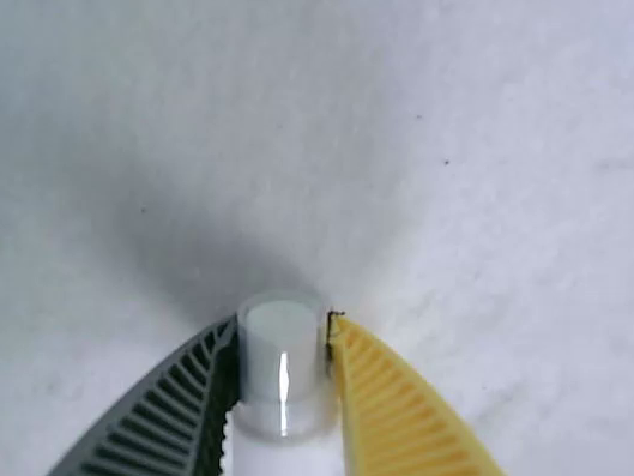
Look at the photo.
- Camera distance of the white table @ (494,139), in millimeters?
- Roughly 124 mm.
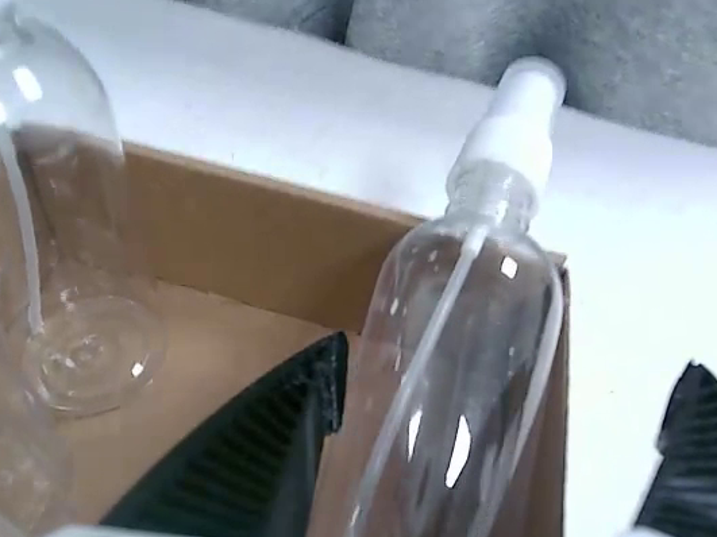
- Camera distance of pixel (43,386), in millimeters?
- Roughly 190 mm.
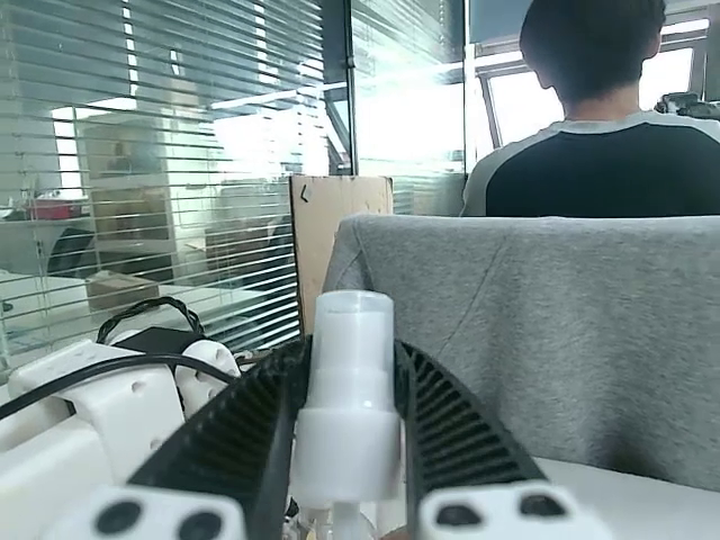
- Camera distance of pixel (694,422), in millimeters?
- Roughly 357 mm.
